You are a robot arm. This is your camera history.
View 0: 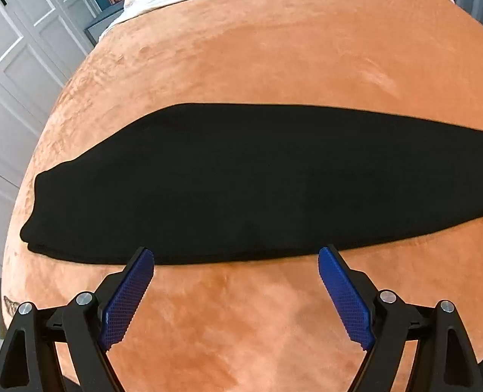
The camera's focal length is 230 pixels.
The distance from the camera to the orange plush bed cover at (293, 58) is 0.36 m.
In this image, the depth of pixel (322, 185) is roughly 0.24 m.
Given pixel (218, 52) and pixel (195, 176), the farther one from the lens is pixel (218, 52).
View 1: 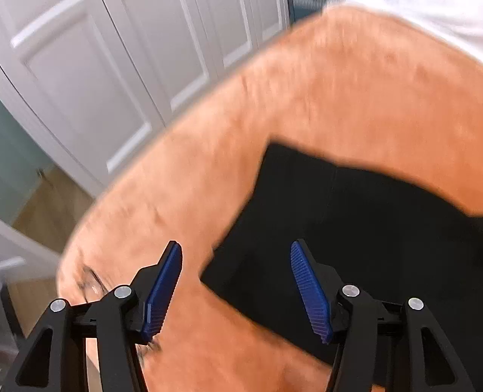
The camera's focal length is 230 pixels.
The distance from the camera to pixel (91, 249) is 0.26 m.
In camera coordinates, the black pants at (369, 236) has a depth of 0.20 m.
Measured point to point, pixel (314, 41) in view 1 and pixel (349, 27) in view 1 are 0.18 m apart.
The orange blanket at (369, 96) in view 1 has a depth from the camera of 0.33 m.
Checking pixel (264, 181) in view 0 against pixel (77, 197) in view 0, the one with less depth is pixel (264, 181) in view 0.
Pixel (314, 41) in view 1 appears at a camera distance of 0.44 m.
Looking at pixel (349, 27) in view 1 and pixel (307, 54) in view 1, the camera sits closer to pixel (307, 54) in view 1.
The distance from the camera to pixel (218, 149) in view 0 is 0.29 m.
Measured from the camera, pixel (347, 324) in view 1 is 0.06 m away.
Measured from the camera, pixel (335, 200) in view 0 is 0.23 m away.
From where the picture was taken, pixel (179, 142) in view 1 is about 0.32 m away.
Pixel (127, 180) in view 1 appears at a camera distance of 0.31 m.
